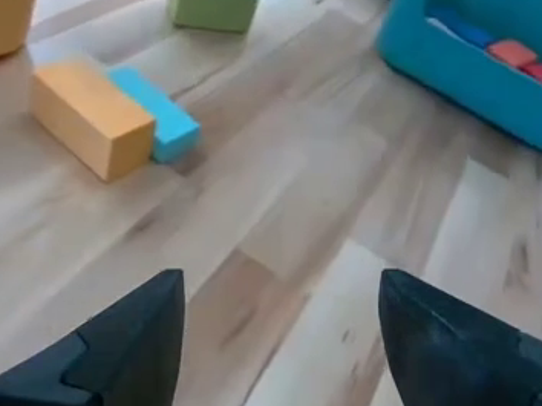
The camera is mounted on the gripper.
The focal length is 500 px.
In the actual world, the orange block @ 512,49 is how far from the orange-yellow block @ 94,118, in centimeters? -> About 38.4 cm
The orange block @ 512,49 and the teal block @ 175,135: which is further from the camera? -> The orange block
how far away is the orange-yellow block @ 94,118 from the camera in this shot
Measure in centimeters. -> About 23.2 cm
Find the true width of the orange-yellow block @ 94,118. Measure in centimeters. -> About 3.8 cm
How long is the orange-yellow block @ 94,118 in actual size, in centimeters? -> About 6.8 cm
